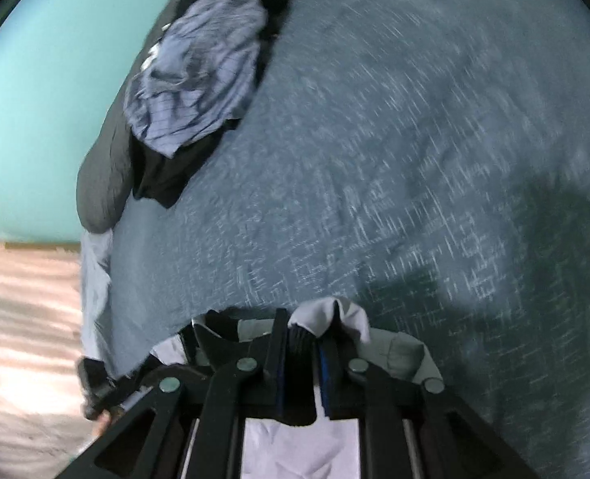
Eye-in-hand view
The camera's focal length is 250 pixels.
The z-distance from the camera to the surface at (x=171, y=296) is 400 millimeters.
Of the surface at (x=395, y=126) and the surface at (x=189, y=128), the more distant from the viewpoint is the surface at (x=189, y=128).
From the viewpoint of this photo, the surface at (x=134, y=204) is 759 millimeters away.
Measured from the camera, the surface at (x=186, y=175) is 399 millimeters away.
